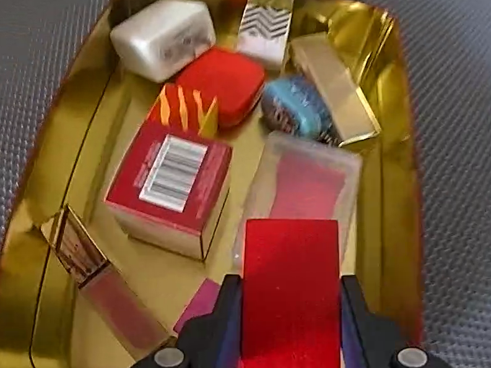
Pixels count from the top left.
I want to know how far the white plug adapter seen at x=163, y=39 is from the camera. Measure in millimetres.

Approximately 200 mm.

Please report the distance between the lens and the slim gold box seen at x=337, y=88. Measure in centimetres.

22.2 cm.

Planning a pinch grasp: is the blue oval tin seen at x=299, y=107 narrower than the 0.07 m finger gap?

yes

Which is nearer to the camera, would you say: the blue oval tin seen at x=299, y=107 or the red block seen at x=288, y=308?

the red block

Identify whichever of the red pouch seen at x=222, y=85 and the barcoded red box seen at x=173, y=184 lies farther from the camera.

The red pouch sits farther back.

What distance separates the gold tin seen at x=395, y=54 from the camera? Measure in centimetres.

Close to 21.1 cm.

